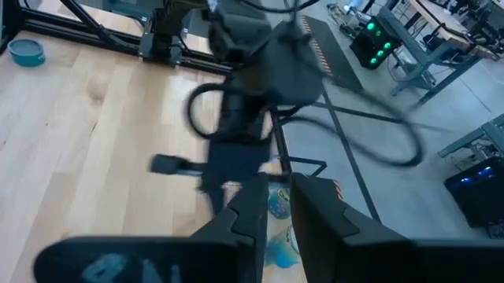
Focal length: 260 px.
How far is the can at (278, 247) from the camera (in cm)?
48.9
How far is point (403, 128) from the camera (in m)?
2.822
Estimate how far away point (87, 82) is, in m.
0.655
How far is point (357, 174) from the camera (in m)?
2.094
